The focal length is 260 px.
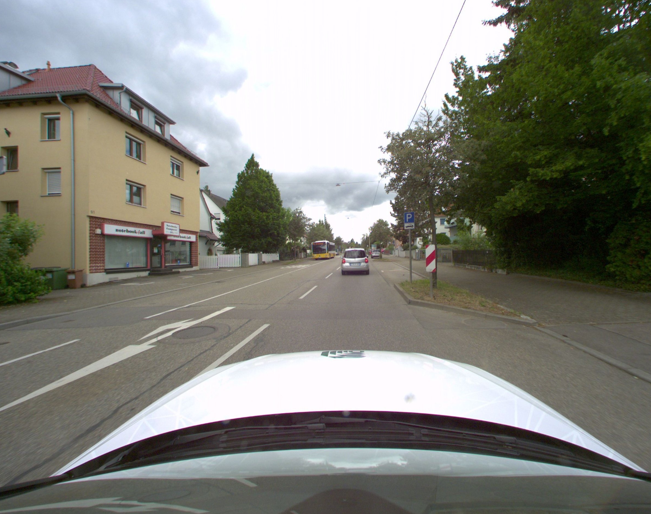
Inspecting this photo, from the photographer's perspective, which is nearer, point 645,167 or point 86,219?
point 645,167

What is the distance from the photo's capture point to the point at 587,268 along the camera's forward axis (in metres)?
8.60

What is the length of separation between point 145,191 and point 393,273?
16406mm

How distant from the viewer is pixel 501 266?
12.1 m

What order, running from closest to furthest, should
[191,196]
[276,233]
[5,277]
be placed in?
[5,277], [191,196], [276,233]

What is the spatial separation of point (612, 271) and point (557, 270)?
2785mm

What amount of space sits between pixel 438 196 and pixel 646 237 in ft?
19.3

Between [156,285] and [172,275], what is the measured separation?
4845 mm

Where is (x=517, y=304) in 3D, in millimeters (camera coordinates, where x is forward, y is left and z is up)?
(6221, -4677, -1129)

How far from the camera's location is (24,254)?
9.42 m

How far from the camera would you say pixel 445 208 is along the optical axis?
10.6 meters

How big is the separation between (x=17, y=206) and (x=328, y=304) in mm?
19365

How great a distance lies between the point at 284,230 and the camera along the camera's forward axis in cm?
3418

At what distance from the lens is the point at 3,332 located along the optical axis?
630cm

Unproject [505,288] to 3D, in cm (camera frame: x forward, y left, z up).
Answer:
(828, -585, -101)

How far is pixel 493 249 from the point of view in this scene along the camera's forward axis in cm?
1258

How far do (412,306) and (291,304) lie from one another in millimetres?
3312

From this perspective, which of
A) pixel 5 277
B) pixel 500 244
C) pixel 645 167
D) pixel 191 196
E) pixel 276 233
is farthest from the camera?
pixel 276 233

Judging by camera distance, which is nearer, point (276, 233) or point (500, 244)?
point (500, 244)

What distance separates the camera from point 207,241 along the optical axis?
114ft

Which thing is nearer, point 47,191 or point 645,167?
point 645,167

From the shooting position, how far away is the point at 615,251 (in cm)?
688

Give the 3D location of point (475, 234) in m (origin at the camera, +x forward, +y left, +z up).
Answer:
(23.45, -13.73, 2.07)
